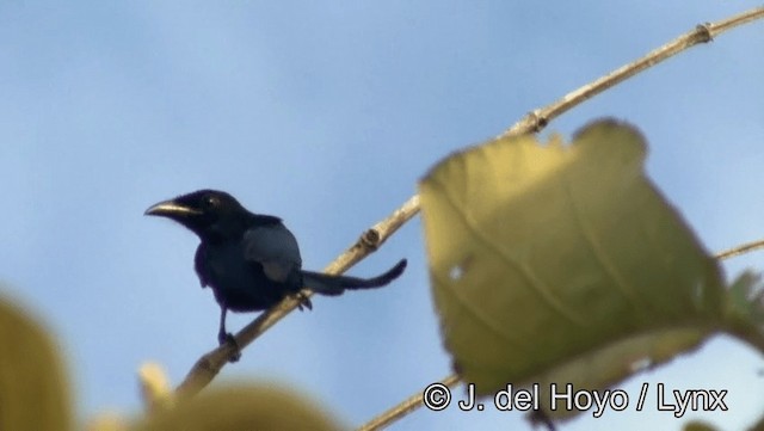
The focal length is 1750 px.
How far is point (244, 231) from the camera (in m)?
1.397
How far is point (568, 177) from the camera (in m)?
0.557
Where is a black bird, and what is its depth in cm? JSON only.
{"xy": [251, 254], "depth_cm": 133.5}
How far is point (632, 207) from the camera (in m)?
0.559
